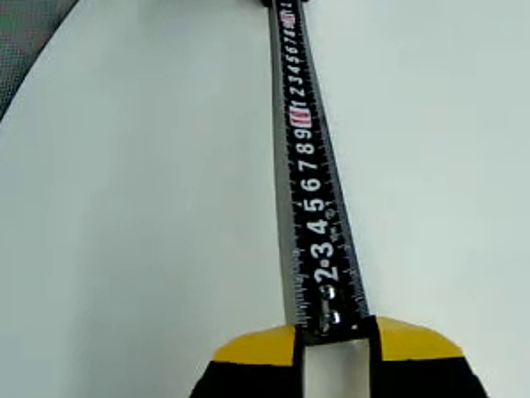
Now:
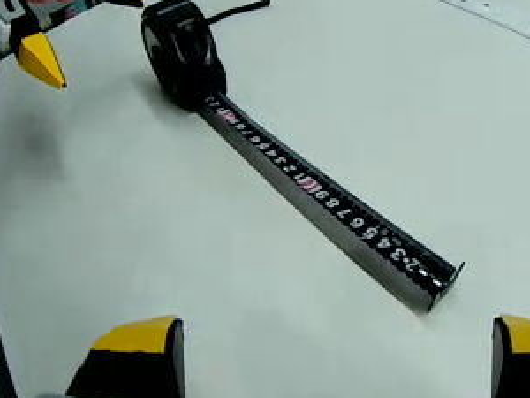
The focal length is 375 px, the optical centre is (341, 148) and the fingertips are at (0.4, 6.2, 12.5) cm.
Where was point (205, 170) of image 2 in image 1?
[234, 64]
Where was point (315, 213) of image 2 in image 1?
[279, 150]
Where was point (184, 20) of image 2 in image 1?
out of view
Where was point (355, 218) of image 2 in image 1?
[313, 179]
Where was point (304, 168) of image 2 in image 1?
[311, 99]
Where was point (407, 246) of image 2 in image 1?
[339, 248]
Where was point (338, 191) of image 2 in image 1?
[322, 140]
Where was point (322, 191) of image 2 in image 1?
[306, 131]
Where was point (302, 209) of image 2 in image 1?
[275, 141]
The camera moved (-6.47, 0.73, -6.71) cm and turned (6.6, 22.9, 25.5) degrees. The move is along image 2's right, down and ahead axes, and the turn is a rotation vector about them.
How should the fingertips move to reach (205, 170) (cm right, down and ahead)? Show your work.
Same point in image 1: (234, 64)
Lens distortion: small
With the camera's turn undone = (234, 64) rotated by (-6.6, -22.9, -25.5) degrees = (23, 197)
Disparity in x = 23 − 205 = -182 px
Pixels from centre = 23 − 341 = -318 px
Depth = (focal length × move right − pixels from centre × move ahead) ÷ disparity = (375 × (-6.47) − (-318) × (-6.71)) ÷ (-182) = (-2426.25 − 2133.78) ÷ (-182) = -4560.03 ÷ (-182) = 25.1 cm
Right of the camera ≈ -9.5 cm
Down from the camera ≈ 1.6 cm
Offset = (right, down, depth) − fingertips = (-9.5, 1.6, 25.1) − (0.4, 6.2, 12.5) = (-9.9, -4.6, 12.6) cm
Would closing now pinch that exact spot? no
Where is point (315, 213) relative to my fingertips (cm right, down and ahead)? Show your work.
Same point in image 1: (279, 150)
Lens distortion: small
With the camera's turn undone = (279, 150) rotated by (-6.6, -22.9, -25.5) degrees = (127, 265)
Disparity in x = 127 − 315 = -188 px
Pixels from centre = 127 − 341 = -214 px
Depth = (focal length × move right − pixels from centre × move ahead) ÷ disparity = (375 × (-6.47) − (-214) × (-6.71)) ÷ (-188) = (-2426.25 − 1435.94) ÷ (-188) = -3862.19 ÷ (-188) = 20.5 cm
Right of the camera = (x − centre x) × depth ÷ focal length = (315 − 341) × 20.5 ÷ 375 = -1.4 cm
Down from the camera = (y − centre y) × depth ÷ focal length = (213 − 148) × 20.5 ÷ 375 = 3.6 cm
Offset = (right, down, depth) − fingertips = (-1.4, 3.6, 20.5) − (0.4, 6.2, 12.5) = (-1.8, -2.6, 8.0) cm
Would closing now pinch that exact spot? no
